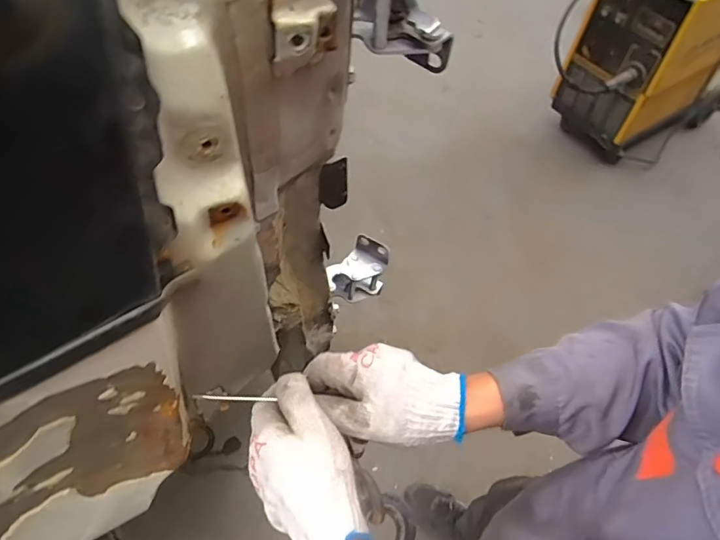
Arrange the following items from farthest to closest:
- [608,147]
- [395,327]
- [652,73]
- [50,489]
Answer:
[608,147] > [652,73] > [395,327] > [50,489]

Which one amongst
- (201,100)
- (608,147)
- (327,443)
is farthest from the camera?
(608,147)

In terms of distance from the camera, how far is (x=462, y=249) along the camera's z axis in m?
1.913

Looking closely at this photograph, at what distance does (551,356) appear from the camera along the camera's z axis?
421 millimetres

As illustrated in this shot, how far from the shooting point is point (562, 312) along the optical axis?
1914mm

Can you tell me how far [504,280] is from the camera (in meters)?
1.912

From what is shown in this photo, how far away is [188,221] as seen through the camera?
0.296 meters

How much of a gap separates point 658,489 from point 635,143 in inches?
91.50

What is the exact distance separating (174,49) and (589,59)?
2.291m

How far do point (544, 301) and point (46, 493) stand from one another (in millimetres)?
1788

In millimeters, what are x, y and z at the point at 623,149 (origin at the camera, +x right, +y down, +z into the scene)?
(1164, -533, 2195)

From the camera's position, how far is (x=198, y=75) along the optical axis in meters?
0.261

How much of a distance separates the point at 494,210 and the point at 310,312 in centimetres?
149.6

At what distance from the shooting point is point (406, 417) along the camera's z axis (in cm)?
38.5

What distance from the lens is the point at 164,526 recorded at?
1.211 metres

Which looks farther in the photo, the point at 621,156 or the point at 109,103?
the point at 621,156

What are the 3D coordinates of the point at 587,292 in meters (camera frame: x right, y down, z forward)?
(0.900, 0.090, 1.967)

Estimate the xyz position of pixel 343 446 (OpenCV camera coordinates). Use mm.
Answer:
(-12, 130, 366)

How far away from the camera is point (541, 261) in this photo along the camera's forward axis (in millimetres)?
1987

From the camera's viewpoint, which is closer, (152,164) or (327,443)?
(152,164)

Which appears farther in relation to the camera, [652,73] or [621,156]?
[621,156]

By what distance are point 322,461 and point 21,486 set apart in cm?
23.1

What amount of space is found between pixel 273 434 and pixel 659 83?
225.4 centimetres
